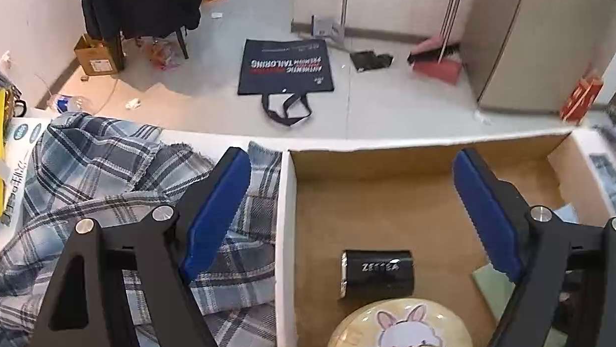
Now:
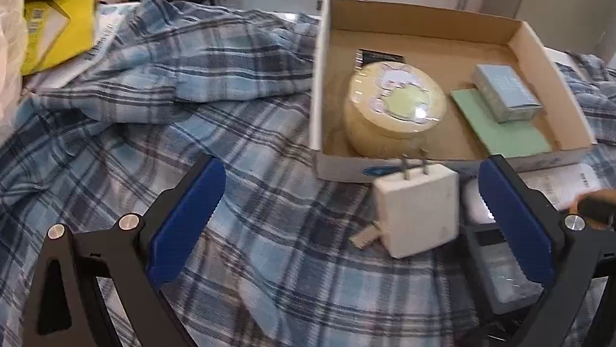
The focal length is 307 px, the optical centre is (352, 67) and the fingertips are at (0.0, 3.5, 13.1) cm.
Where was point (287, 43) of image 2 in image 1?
[233, 219]
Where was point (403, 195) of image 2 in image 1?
out of view
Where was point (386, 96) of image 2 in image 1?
out of view
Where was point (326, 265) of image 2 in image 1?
out of view
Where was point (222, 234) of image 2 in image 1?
out of view
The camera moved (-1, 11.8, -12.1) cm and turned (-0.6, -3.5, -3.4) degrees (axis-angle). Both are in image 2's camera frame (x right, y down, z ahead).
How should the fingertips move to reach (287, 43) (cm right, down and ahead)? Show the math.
Match in image 1: (233, 219)
Lens distortion: too large to triangulate
Depth by eye: about 30.1 cm
Right of the camera = (x - centre x) * depth / focal length = (287 - 352) * 30.1 / 307 = -6.4 cm
Down from the camera = (y - centre y) * depth / focal length = (43 - 67) * 30.1 / 307 = -2.4 cm
From the fingertips = (right, down, depth) - fingertips = (-6.4, -2.4, 30.1) - (0.0, 3.5, 13.1) = (-6.4, -5.9, 17.0) cm
If I closed now, would that point be between the fingertips? no
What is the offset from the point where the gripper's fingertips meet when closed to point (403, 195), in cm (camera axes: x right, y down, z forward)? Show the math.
Match in image 1: out of view, so can't triangulate
Depth by eye: about 15.5 cm
Right of the camera: about 2.7 cm
Down from the camera: about 7.0 cm
From the fingertips = (right, down, depth) - fingertips = (2.7, 7.0, 15.5) - (0.0, 3.5, 13.1) = (2.7, 3.5, 2.4) cm
If I closed now, would that point be between the fingertips? no
